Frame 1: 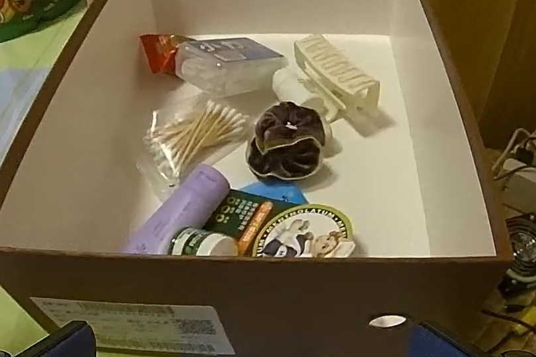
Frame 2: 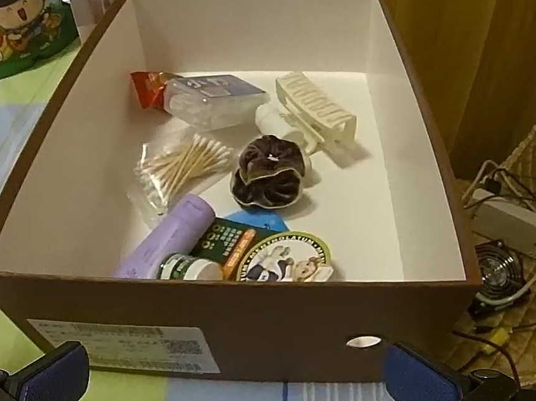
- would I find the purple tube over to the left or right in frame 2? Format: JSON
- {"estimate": "left"}
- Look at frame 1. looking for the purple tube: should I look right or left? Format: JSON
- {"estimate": "left"}
